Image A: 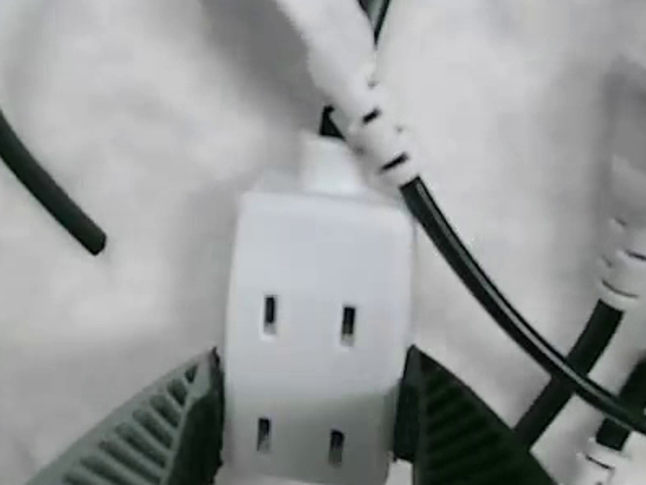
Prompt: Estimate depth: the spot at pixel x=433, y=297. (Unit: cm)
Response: Around 12.1cm

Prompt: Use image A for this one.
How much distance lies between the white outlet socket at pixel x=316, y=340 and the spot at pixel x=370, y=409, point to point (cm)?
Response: Around 1.4cm

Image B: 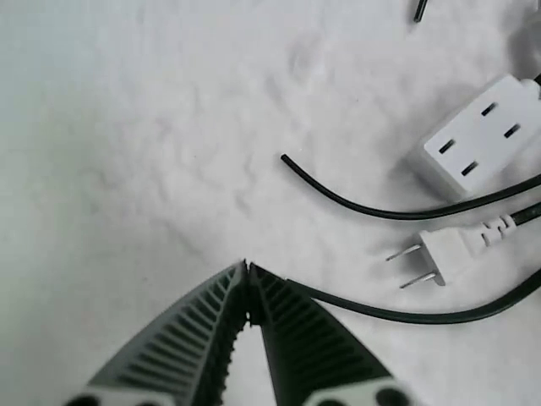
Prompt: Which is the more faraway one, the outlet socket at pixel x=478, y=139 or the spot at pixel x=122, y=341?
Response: The spot at pixel x=122, y=341

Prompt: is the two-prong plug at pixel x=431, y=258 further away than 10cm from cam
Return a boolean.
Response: True

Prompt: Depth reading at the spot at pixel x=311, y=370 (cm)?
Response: Around 8.5cm

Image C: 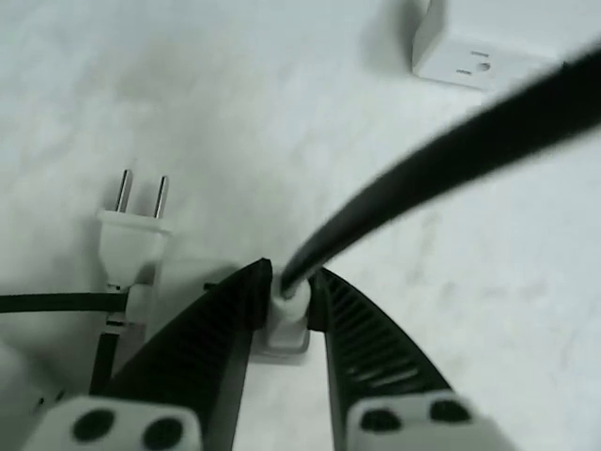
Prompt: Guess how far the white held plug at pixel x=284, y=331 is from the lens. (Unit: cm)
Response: Around 12.9cm

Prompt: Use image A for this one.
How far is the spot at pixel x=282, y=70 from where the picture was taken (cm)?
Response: Around 10.2cm

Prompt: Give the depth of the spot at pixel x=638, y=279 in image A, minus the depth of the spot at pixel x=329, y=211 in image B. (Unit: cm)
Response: -4.4cm

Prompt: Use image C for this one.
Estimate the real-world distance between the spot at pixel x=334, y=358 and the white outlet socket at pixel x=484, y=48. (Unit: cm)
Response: Around 13.7cm

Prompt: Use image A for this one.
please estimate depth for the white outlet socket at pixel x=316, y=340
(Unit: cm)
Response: Around 11.4cm

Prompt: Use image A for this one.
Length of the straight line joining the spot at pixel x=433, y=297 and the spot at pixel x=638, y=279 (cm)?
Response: Around 3.0cm

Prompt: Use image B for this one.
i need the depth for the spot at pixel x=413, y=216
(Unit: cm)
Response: Around 14.8cm

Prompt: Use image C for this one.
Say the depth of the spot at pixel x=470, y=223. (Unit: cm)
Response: Around 16.4cm

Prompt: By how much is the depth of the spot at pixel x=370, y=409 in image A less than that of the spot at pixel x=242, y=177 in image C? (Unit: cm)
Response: 4.4cm

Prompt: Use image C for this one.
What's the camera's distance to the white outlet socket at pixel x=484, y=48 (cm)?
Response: Around 16.6cm

